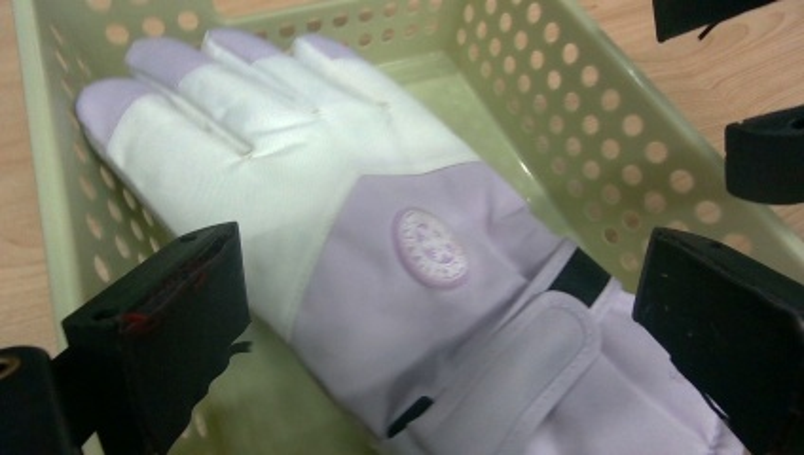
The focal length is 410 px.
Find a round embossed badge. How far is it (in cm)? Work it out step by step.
Pixel: (431, 247)
Edge pixels: (397, 218), (457, 279)
Span in the image = √((457 - 397)² + (279 - 218)²) = 86 px
Real span ≈ 2.8 cm
Depth = focal length · real span / span in the image = 410 · 2.8 / 86 = 13.3 cm
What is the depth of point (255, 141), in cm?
13.6
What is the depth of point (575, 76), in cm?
19.2
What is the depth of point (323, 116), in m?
0.148
